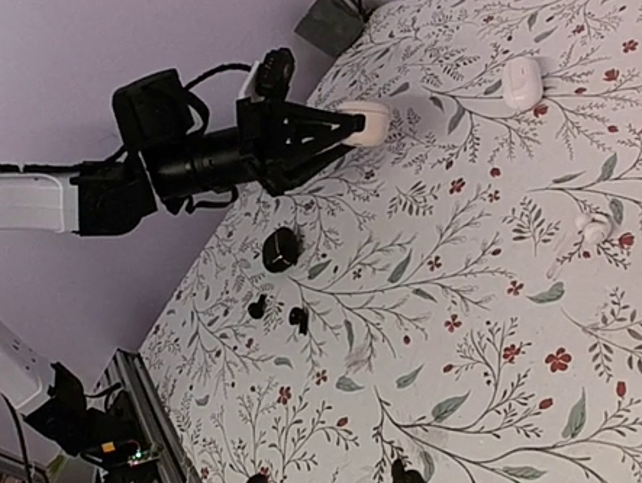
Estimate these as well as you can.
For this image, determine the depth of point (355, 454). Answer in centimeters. 35.5 cm
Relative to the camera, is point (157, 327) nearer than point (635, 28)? no
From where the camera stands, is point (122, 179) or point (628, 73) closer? point (628, 73)
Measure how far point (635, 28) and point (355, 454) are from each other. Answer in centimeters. 44.7 cm
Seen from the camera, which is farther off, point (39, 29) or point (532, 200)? point (39, 29)
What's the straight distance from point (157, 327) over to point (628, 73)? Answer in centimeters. 68.4 cm
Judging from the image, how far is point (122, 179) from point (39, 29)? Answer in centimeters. 38.6 cm
